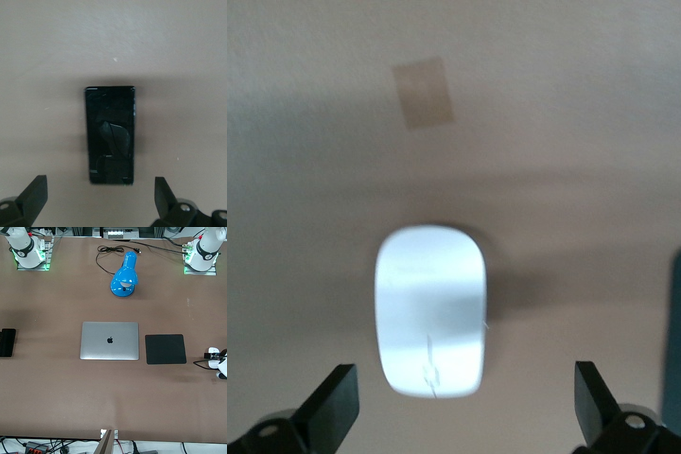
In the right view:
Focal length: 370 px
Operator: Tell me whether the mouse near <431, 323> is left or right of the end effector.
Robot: Left, that's it.
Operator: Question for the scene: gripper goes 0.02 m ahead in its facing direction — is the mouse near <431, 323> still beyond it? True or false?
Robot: True
